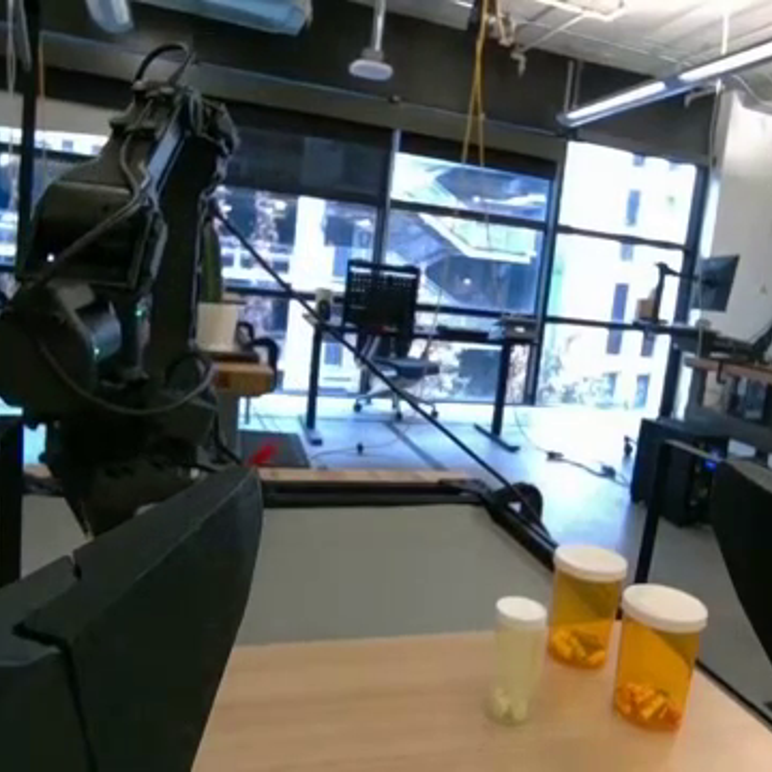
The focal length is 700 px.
Prompt: What direction, left or right, puts the gripper in line with the white cap at (667, 610)?
Response: right

Prompt: fingers to the yellow medicine bottle at (592, 567) how far
Measure in m. Digits only.
Response: 0.343

Prompt: Need depth of the white cap at (667, 610) from the camera. Measure in m. Digits only.
Response: 0.387

